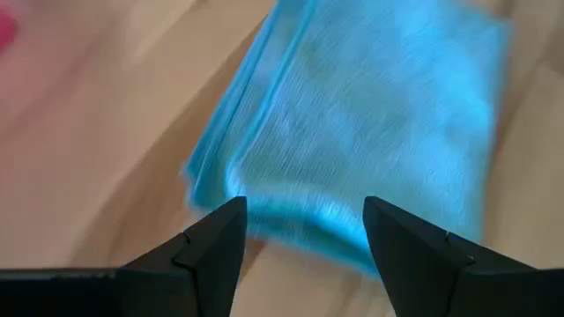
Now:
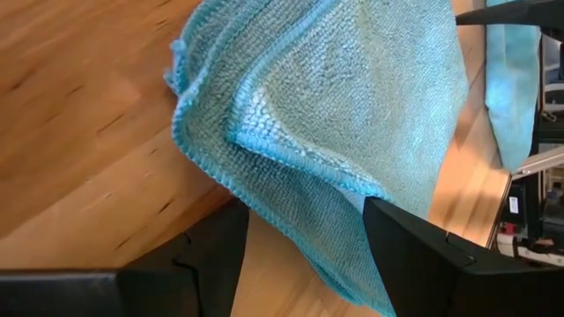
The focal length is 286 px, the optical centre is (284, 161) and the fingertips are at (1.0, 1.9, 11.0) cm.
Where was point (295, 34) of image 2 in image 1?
[258, 119]
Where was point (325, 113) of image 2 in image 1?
[304, 150]
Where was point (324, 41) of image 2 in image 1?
[283, 108]
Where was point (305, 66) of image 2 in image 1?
[273, 130]
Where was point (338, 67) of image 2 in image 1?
[304, 115]
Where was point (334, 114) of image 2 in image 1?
[317, 148]
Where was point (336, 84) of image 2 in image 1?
[308, 127]
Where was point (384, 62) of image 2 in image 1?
[355, 85]
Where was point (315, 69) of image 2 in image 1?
[284, 128]
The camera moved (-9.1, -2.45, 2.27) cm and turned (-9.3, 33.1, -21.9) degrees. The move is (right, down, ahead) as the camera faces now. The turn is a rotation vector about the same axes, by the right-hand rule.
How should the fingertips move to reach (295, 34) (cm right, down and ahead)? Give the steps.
In image 1: (258, 119)
Lens distortion: small
Corrected for the turn = (258, 119) rotated by (9.3, -33.1, 21.9) degrees = (94, 6)
Parallax in x = 94 - 295 = -201 px
Pixels from centre = 94 - 284 = -190 px
Depth = (focal length * move right - pixels from centre * move ahead) / parallax = (286 * (-9.1) - (-190) * 2.27) / (-201) = (-2602.6 - (-431.3)) / (-201) = -2171.3 / (-201) = 10.8 cm
Right of the camera = (x - centre x) * depth / focal length = (295 - 284) * 10.8 / 286 = 0.4 cm
Down from the camera = (y - centre y) * depth / focal length = (34 - 161) * 10.8 / 286 = -4.8 cm
From the fingertips = (right, down, depth) - fingertips = (0.4, -4.8, 10.8) - (1.0, 1.9, 11.0) = (-0.6, -6.7, -0.2) cm
Between the fingers? no
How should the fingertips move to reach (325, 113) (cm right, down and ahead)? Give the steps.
In image 1: (304, 150)
Lens distortion: small
Corrected for the turn = (304, 150) rotated by (9.3, -33.1, 21.9) degrees = (141, 72)
Parallax in x = 141 - 325 = -184 px
Pixels from centre = 141 - 284 = -143 px
Depth = (focal length * move right - pixels from centre * move ahead) / parallax = (286 * (-9.1) - (-143) * 2.27) / (-184) = (-2602.6 - (-324.61)) / (-184) = -2277.99 / (-184) = 12.4 cm
Right of the camera = (x - centre x) * depth / focal length = (325 - 284) * 12.4 / 286 = 1.8 cm
Down from the camera = (y - centre y) * depth / focal length = (113 - 161) * 12.4 / 286 = -2.1 cm
From the fingertips = (right, down, depth) - fingertips = (1.8, -2.1, 12.4) - (1.0, 1.9, 11.0) = (0.8, -4.0, 1.4) cm
Between the fingers? no
